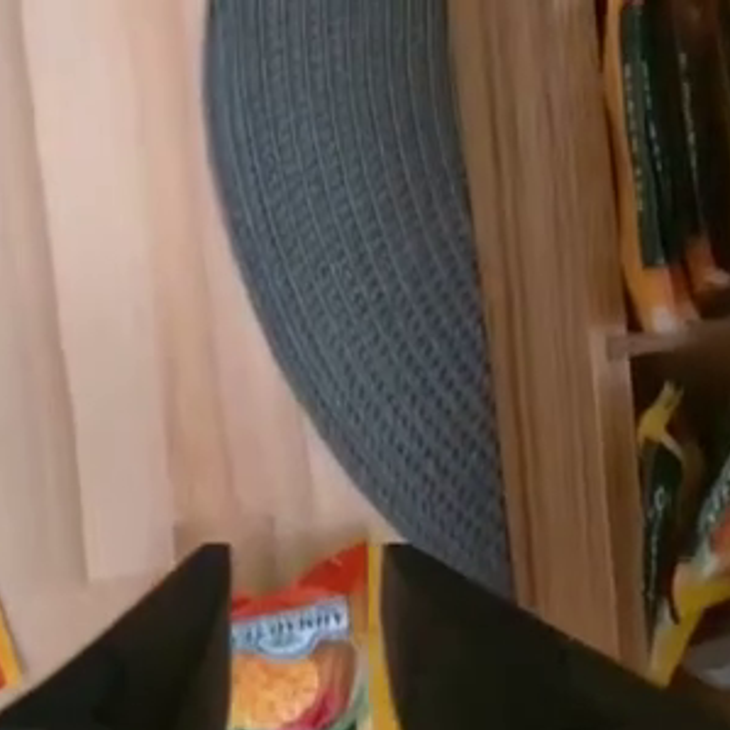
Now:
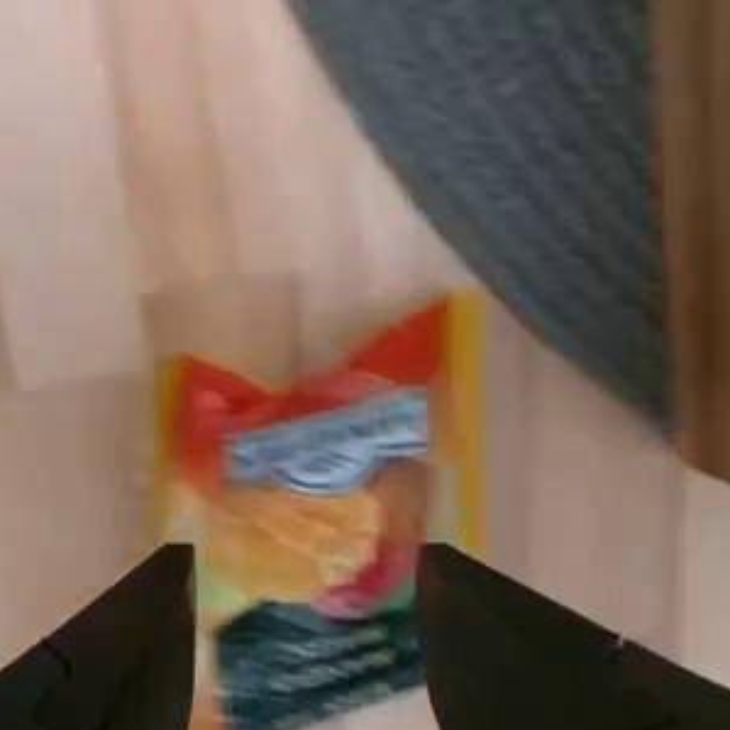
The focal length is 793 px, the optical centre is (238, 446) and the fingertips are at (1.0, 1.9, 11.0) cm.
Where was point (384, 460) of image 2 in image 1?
[323, 641]
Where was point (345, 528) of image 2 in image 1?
[296, 684]
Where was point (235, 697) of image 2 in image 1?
out of view
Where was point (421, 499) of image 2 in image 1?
[345, 669]
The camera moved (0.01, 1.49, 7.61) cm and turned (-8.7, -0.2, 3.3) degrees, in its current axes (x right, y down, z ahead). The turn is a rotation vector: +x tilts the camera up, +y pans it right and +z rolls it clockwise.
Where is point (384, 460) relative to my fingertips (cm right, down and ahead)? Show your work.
Same point in image 1: (323, 641)
Lens distortion: small
With the camera's turn undone = (323, 641) rotated by (8.7, 0.2, -3.3) degrees = (331, 512)
Shift in x = 331 - 384 = -53 px
Pixels from centre = 331 - 238 = 93 px
Depth = (focal length × move right - pixels from centre × move ahead) / shift = (793 × 0.01 - 93 × 7.61) / (-53) = (7.93 - 707.73) / (-53) = -699.8 / (-53) = 13.2 cm
Right of the camera = (x - centre x) × depth / focal length = (384 - 238) × 13.2 / 793 = 2.4 cm
Down from the camera = (y - centre y) × depth / focal length = (460 - 446) × 13.2 / 793 = 0.2 cm
Offset = (right, down, depth) - fingertips = (2.4, 0.2, 13.2) - (1.0, 1.9, 11.0) = (1.4, -1.7, 2.2) cm
Between the fingers? no
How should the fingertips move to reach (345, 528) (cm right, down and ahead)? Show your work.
Same point in image 1: (296, 684)
Lens distortion: small
With the camera's turn undone = (296, 684) rotated by (8.7, 0.2, -3.3) degrees = (307, 554)
Shift in x = 307 - 345 = -38 px
Pixels from centre = 307 - 238 = 69 px
Depth = (focal length × move right - pixels from centre × move ahead) / shift = (793 × 0.01 - 69 × 7.61) / (-38) = (7.93 - 525.09) / (-38) = -517.16 / (-38) = 13.6 cm
Right of the camera = (x - centre x) × depth / focal length = (345 - 238) × 13.6 / 793 = 1.8 cm
Down from the camera = (y - centre y) × depth / focal length = (528 - 446) × 13.6 / 793 = 1.4 cm
Offset = (right, down, depth) - fingertips = (1.8, 1.4, 13.6) - (1.0, 1.9, 11.0) = (0.8, -0.5, 2.6) cm
Between the fingers? no
